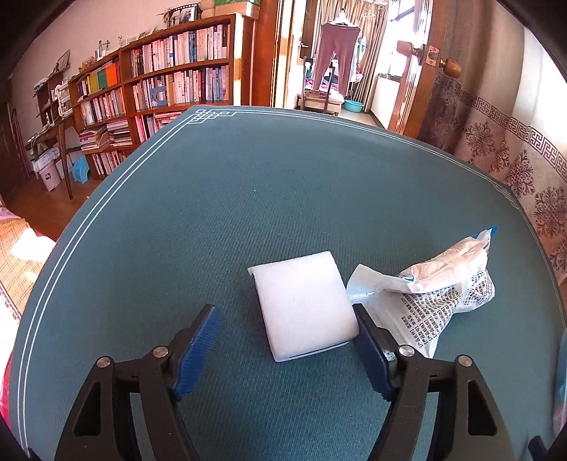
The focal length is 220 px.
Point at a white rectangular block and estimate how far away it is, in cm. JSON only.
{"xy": [303, 307], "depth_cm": 10.1}
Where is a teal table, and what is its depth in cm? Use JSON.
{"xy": [248, 199], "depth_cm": 18.4}
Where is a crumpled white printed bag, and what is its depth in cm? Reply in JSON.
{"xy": [439, 290], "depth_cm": 10.3}
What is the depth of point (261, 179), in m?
0.202
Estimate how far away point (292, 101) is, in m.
2.347
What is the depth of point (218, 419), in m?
0.086
